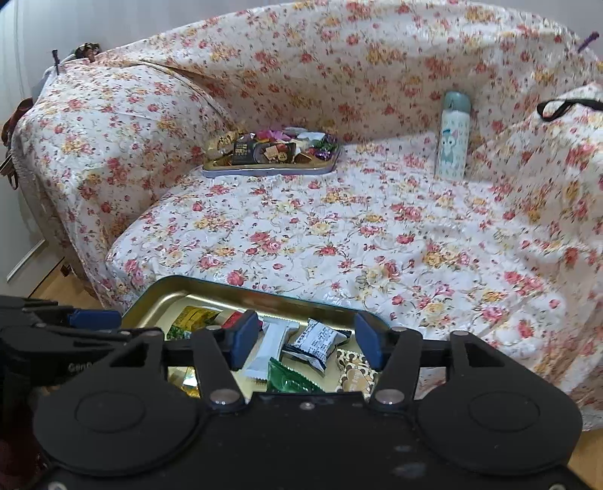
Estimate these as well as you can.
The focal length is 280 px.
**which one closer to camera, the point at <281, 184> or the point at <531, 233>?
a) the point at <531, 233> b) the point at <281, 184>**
a) the point at <531, 233>

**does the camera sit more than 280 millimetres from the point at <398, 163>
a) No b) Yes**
b) Yes

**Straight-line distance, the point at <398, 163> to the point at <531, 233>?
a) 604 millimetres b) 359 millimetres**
b) 359 millimetres

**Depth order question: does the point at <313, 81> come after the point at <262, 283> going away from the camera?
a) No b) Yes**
b) Yes

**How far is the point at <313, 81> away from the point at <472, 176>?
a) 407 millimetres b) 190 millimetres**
a) 407 millimetres

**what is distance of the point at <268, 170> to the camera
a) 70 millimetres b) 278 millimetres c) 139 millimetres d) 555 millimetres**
d) 555 millimetres

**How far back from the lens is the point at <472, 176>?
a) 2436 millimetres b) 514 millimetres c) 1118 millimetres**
b) 514 millimetres

